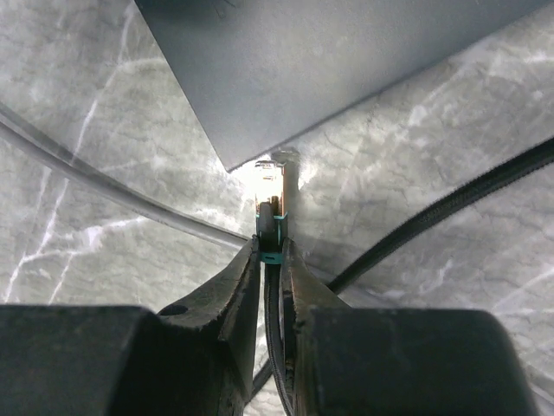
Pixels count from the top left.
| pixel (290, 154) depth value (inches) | 5.6 |
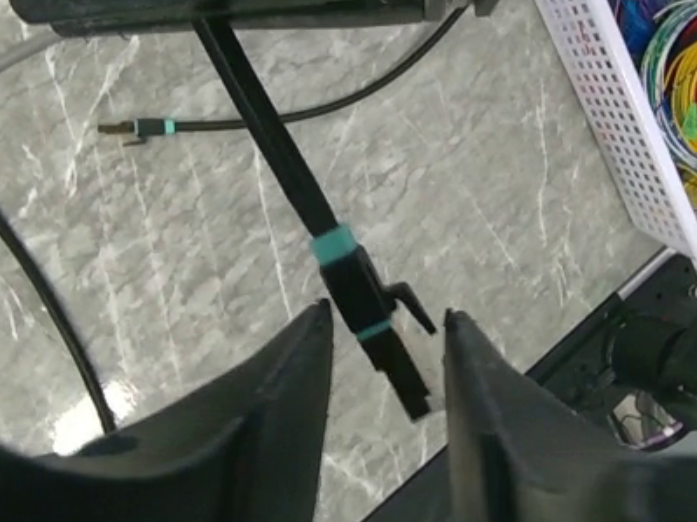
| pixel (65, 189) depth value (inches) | 16.2 |
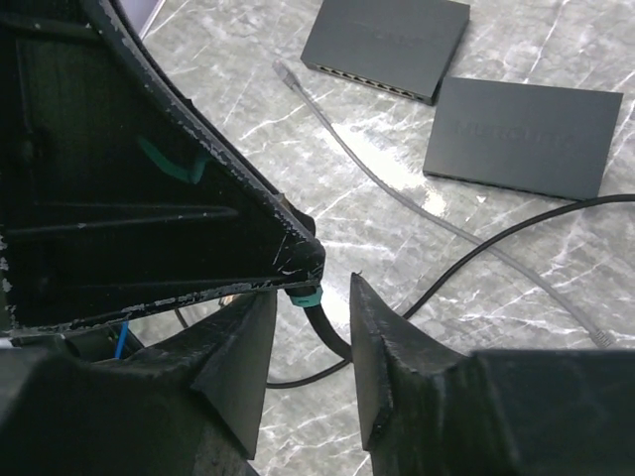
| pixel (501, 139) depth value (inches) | 14.9 |
